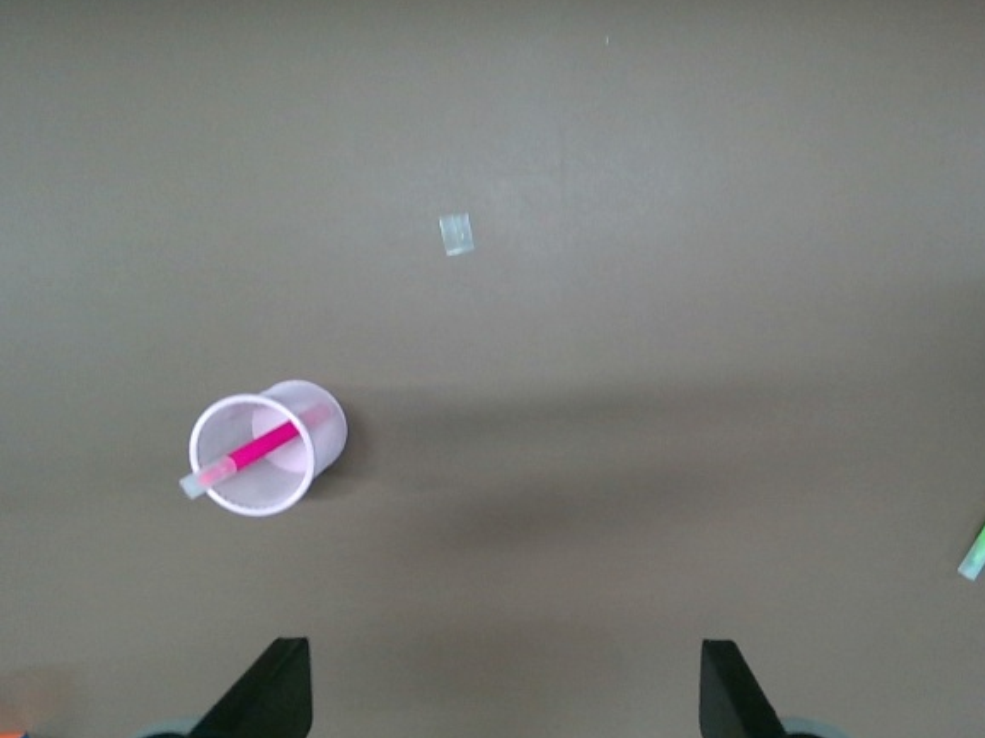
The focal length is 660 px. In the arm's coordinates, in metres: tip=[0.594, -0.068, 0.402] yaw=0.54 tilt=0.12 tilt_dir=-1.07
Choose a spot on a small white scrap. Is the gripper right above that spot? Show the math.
Small white scrap: at (455, 230)
Where the gripper would land: (540, 378)
Error right in the image ≈ -0.066 m
Error up in the image ≈ 0.123 m
Image right, in the arm's axes = (cos(yaw), sin(yaw)) = (cos(0.54), sin(0.54)) = (0.858, 0.514)
Image up, in the arm's axes = (-sin(yaw), cos(yaw)) = (-0.514, 0.858)
Move = error right · image right + error up · image up = -0.066 · (0.858, 0.514) + 0.123 · (-0.514, 0.858) = (-0.120, 0.072) m
Goal = tip + move = (0.594, -0.068) + (-0.120, 0.072) = (0.474, 0.004) m
Length of the move = √((-0.120)² + 0.072²) = 0.140 m
Lined up (within 0.02 m)? 0.140 ≥ 0.02, so no
